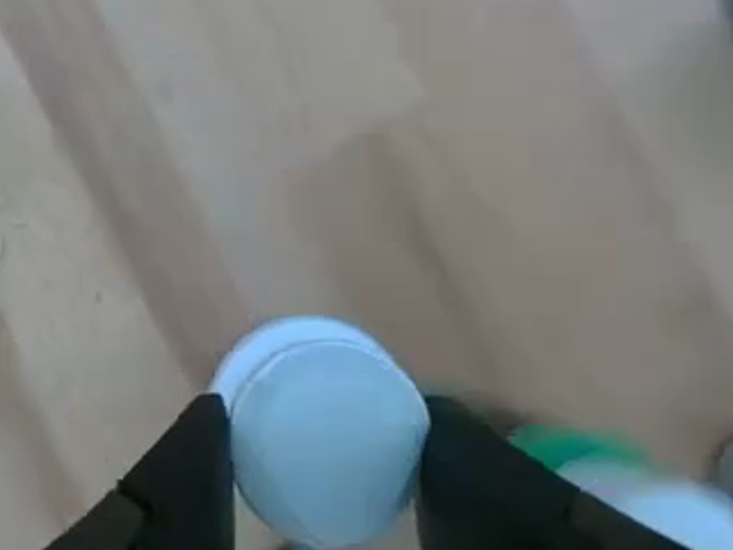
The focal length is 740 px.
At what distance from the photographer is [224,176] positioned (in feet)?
0.623

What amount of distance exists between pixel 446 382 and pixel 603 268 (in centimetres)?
5.3

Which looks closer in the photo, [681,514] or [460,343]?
[681,514]

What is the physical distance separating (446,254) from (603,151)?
52 millimetres

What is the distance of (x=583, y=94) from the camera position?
8.36 inches

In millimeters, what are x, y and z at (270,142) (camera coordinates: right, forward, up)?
(-25, 193, 35)

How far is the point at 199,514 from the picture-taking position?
2.70 inches

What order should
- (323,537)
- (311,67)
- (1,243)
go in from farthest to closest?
1. (311,67)
2. (1,243)
3. (323,537)

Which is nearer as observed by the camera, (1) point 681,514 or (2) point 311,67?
(1) point 681,514

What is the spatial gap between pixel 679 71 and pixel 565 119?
36mm

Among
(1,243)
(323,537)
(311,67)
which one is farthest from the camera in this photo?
(311,67)

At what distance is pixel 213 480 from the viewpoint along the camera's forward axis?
0.251 feet

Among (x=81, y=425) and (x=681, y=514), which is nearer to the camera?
(x=681, y=514)

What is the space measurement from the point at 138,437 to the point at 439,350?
82mm

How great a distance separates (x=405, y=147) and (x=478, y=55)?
3.2 cm

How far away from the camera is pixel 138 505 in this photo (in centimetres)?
6.8

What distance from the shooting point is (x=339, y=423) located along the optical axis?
0.092 m

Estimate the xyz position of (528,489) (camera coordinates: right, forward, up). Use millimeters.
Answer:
(16, 77, -22)

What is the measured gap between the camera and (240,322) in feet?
0.618

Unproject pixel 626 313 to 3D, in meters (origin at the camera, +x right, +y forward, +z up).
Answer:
(0.069, 0.211, -0.011)

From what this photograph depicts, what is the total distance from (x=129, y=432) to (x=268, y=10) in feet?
0.381

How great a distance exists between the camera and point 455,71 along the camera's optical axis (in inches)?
8.07

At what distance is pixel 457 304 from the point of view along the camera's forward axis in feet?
0.661
